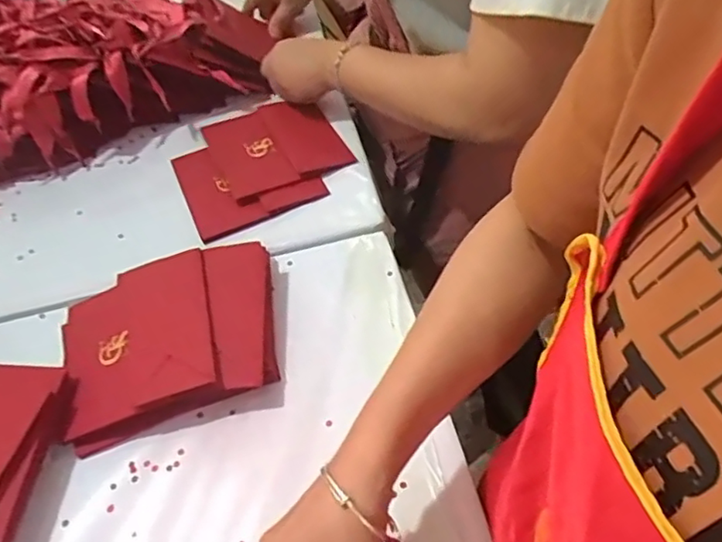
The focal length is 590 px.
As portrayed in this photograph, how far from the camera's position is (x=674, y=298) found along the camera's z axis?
0.171 metres

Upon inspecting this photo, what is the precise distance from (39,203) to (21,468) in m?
0.331

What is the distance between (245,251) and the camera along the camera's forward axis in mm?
561

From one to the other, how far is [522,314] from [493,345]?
27 millimetres

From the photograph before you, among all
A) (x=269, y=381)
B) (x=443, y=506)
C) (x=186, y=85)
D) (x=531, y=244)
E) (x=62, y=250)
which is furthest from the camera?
(x=186, y=85)

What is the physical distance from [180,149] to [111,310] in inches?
9.58

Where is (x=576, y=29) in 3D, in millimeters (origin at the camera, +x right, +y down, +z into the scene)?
(159, -178, 432)

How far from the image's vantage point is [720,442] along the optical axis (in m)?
0.155

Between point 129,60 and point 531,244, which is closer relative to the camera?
point 531,244

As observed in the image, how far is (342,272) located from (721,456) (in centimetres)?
44.3

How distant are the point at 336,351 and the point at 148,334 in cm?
16.0

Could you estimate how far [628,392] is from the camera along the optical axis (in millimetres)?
181

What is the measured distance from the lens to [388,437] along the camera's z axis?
0.327 metres

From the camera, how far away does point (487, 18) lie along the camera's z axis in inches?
18.72

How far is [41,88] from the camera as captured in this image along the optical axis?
63.9cm

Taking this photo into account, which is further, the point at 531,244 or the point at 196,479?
the point at 196,479

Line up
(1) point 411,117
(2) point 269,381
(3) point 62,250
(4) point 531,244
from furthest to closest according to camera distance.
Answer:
(3) point 62,250, (1) point 411,117, (2) point 269,381, (4) point 531,244

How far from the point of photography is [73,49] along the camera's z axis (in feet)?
2.170

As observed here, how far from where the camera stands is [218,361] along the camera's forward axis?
48.2 cm

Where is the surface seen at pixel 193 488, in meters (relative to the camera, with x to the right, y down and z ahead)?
(-0.128, 0.167, 0.460)

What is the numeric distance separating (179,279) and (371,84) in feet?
0.855

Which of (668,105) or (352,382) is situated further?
(352,382)

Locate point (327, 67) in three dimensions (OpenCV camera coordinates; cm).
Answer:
(-3.8, -23.4, 68.6)
